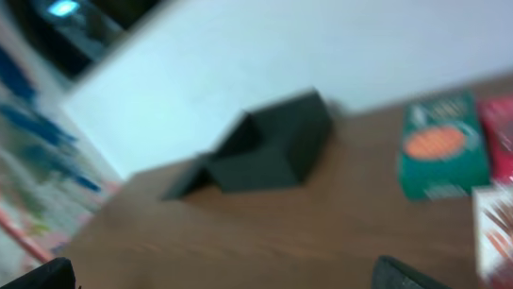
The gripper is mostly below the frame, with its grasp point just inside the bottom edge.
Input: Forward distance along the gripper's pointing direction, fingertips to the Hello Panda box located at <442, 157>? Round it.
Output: 23 cm
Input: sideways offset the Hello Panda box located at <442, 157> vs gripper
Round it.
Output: Right by 24 cm
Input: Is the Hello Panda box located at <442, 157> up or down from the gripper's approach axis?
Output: Down
